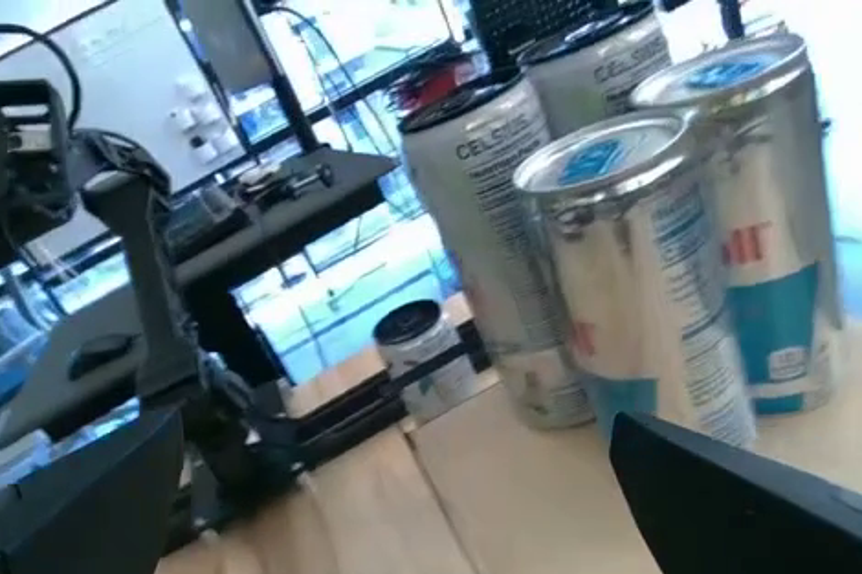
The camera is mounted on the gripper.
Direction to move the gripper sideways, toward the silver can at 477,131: right.
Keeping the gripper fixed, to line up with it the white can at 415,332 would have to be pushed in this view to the left.
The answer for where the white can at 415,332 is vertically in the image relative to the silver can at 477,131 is down.
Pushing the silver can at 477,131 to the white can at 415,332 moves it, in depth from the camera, farther
